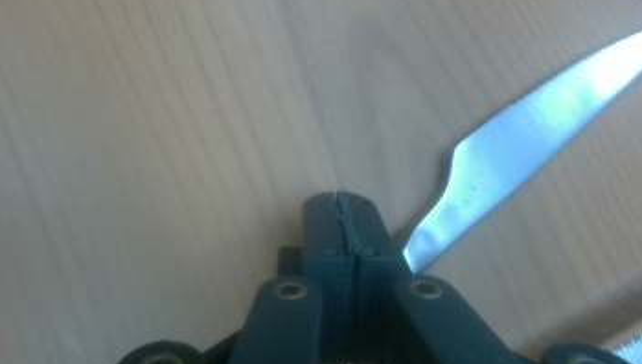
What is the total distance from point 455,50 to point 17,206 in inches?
5.36

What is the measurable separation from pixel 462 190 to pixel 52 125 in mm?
120

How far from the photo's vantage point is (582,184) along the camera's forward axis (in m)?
0.136

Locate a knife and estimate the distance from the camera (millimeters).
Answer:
(545, 114), 135 millimeters

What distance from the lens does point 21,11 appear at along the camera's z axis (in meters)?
0.106

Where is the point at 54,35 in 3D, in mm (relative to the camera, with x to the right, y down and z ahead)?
(-74, -40, 107)

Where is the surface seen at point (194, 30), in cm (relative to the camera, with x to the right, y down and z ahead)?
(-3.7, -4.4, 11.5)

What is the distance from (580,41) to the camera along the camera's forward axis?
0.464 ft

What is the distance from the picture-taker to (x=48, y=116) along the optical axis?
0.105 metres

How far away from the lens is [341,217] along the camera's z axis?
0.087 meters

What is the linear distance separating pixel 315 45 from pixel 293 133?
0.092 ft

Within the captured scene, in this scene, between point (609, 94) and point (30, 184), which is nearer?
point (30, 184)

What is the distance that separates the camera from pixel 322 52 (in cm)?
12.3

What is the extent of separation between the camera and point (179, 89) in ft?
0.371

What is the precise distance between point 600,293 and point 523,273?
28 mm

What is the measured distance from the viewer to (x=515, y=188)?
0.131m

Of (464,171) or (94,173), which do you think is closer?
(94,173)
